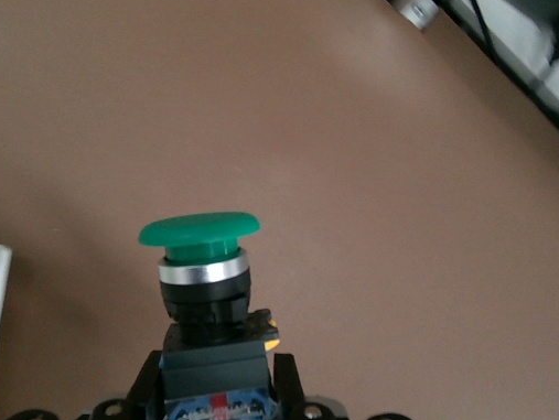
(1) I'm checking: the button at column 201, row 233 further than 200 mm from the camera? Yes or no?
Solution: no
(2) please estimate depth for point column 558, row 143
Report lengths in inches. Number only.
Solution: 19.2
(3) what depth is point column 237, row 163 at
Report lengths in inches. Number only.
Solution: 15.6
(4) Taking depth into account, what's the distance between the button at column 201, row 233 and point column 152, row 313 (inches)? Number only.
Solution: 10.4
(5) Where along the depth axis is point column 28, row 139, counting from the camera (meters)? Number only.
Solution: 0.350
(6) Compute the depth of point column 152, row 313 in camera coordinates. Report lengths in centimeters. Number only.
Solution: 36.5
